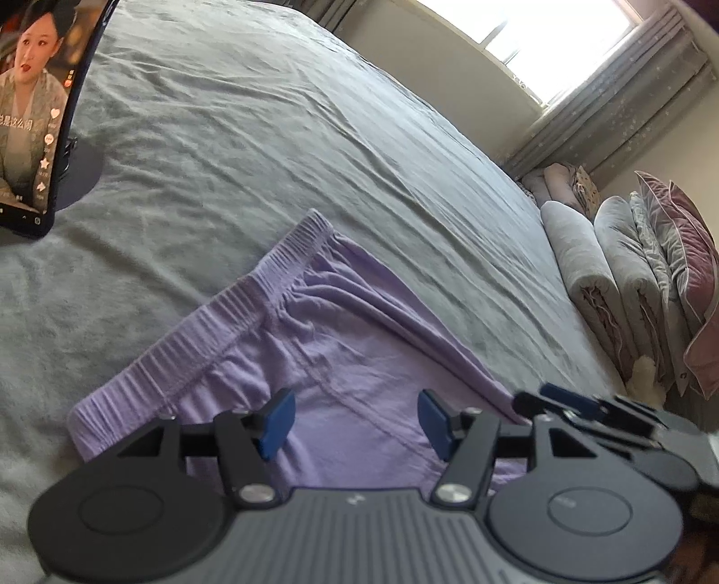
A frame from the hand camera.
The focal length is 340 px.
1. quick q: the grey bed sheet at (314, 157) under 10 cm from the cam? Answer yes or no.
No.
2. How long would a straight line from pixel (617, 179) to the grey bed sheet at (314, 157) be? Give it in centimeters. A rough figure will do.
The distance from pixel (617, 179) to the grey bed sheet at (314, 157) is 259 cm.
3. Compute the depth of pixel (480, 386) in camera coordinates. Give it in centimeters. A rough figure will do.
Pixel (480, 386) lies at roughly 24 cm from the camera.
